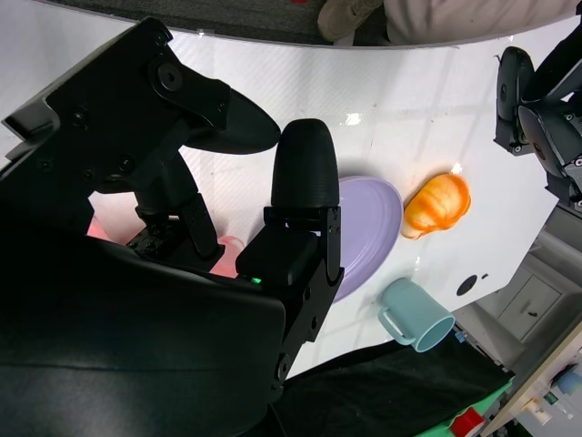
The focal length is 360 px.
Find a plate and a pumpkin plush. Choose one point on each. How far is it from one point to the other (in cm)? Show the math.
Plate: pixel (368, 223), depth ≈ 45.7 cm
Pumpkin plush: pixel (436, 205), depth ≈ 45.6 cm
Offset in the image plane ≈ 9.0 cm
Depth offset = 45.7 − 45.6 = 0.1 cm
Total distance = √(offset in the image plane² + depth offset²) = √(9.0² + 0.1²) = 9.0 cm
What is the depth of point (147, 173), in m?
0.08
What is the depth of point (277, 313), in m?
0.09
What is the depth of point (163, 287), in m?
0.07
